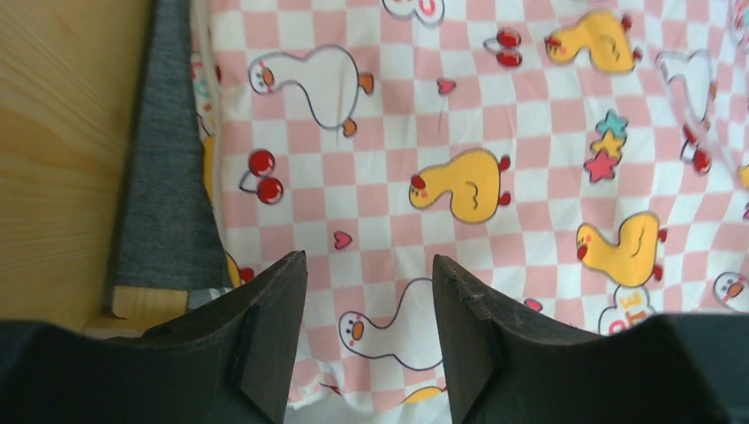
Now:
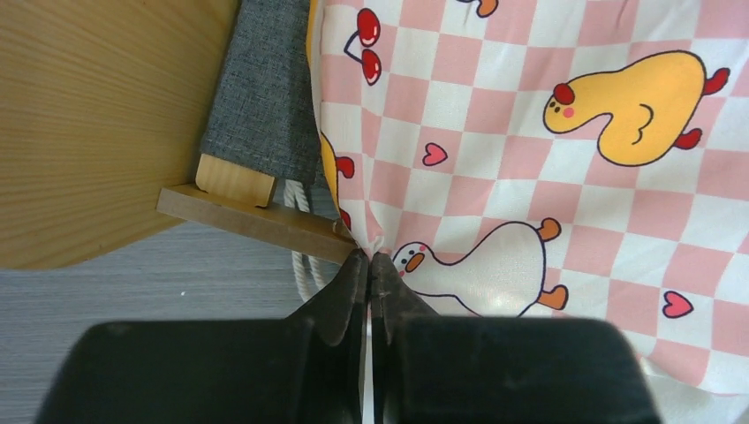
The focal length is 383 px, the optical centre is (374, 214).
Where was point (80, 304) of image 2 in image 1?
out of view
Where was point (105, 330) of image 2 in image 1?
on the gripper
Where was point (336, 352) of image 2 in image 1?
on the gripper
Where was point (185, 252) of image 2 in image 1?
hidden
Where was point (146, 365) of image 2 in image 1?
on the gripper
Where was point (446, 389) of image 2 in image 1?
on the gripper
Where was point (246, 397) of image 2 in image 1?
on the gripper
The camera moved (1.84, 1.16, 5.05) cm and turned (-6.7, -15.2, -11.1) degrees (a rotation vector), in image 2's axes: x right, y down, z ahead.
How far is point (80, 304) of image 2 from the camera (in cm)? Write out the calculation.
In image 1: out of view, so can't triangulate
Depth by eye ≈ 24.4 cm
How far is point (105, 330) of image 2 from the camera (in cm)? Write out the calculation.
In image 1: it moves with the camera, so can't triangulate
Depth by eye ≈ 3.4 cm
